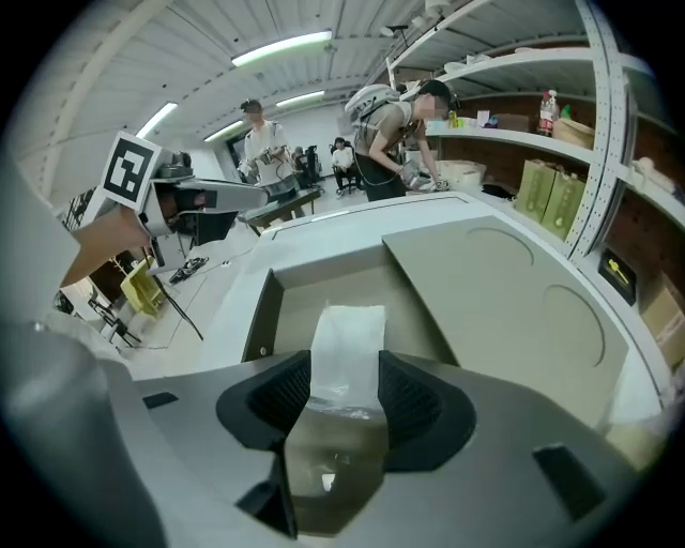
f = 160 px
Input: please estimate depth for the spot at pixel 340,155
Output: Roughly 291.3 cm
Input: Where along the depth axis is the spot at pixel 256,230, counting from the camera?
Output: Roughly 150.3 cm
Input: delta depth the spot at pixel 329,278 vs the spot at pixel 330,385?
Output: Roughly 10.3 cm
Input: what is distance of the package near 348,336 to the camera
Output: Roughly 13.9 cm
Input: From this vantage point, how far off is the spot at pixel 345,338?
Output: Roughly 13.8 cm
